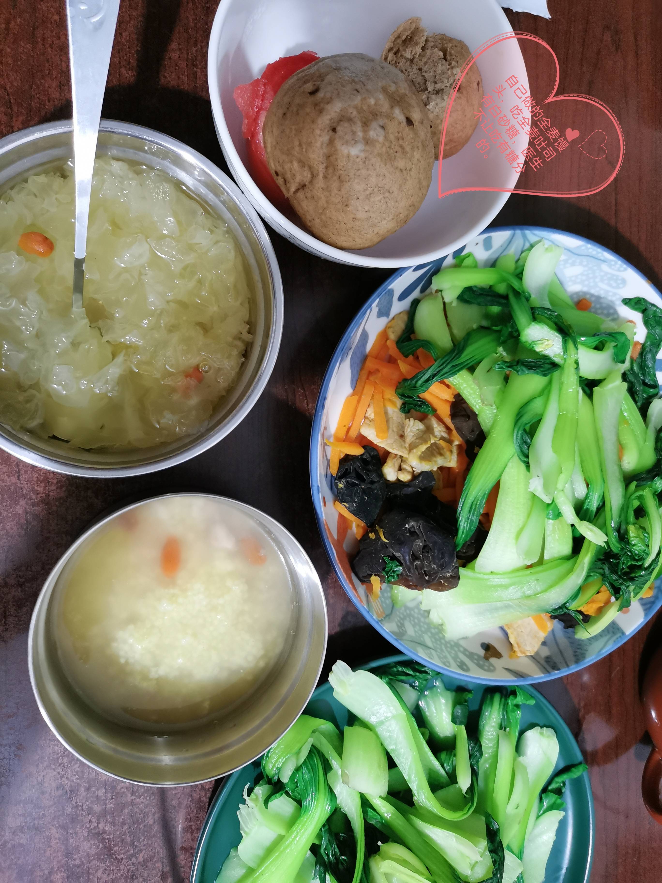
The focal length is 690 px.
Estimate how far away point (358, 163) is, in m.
0.302
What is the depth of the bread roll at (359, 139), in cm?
33.5
